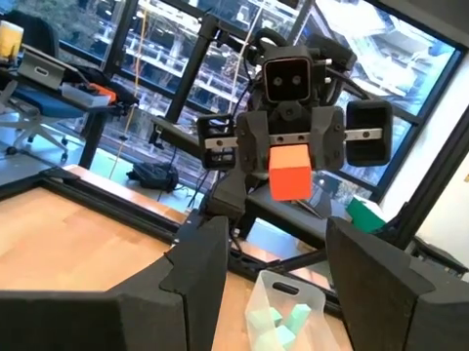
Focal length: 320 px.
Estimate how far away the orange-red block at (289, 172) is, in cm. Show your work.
True size ≈ 3.1 cm
Edges: (269, 174), (311, 171)
Apparent size = sqrt((311 - 269)^2 + (174 - 171)^2) = 42 px
Depth = focal length * true size / apparent size = 320 * 3.1 / 42 = 23.6 cm
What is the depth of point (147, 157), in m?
3.33
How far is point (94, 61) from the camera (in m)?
3.32
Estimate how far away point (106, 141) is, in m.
3.25
